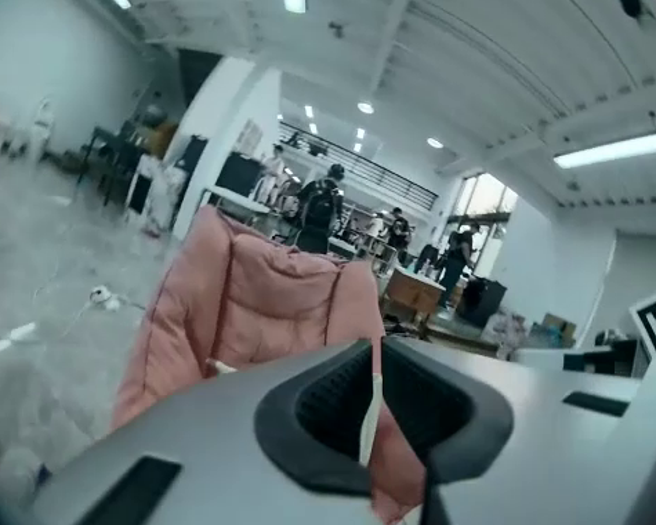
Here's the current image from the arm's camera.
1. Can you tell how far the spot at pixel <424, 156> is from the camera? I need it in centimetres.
389.7 cm
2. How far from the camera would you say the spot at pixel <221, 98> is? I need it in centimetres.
243.0 cm
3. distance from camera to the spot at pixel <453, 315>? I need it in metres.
3.178 m
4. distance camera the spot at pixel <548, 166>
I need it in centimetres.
162.1 cm
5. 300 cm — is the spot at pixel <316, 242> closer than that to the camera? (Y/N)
Y
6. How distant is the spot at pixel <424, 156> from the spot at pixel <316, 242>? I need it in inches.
145.8 in
